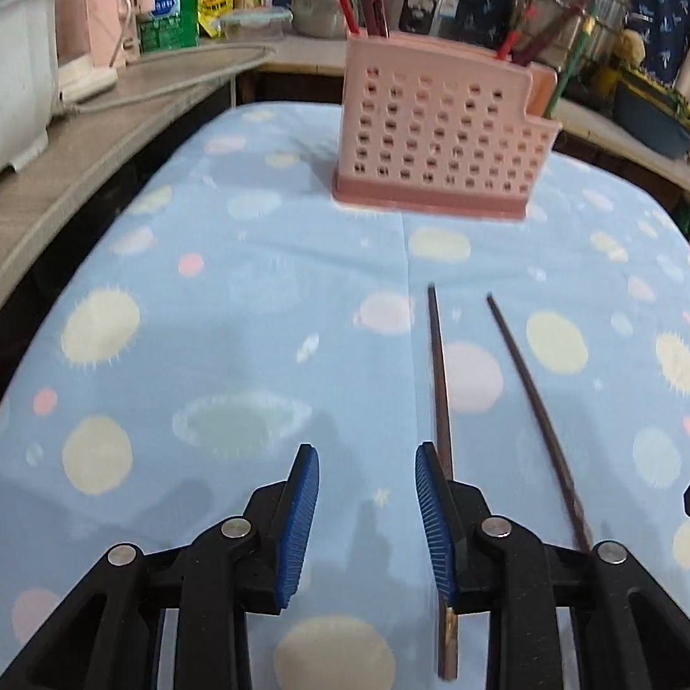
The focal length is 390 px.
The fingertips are 6.2 cm off the tabletop.
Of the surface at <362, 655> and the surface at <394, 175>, the surface at <362, 655> is lower.
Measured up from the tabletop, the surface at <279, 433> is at 0.0 cm.
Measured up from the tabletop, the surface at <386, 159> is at 4.3 cm.
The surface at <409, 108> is 9.2 cm above the tabletop.
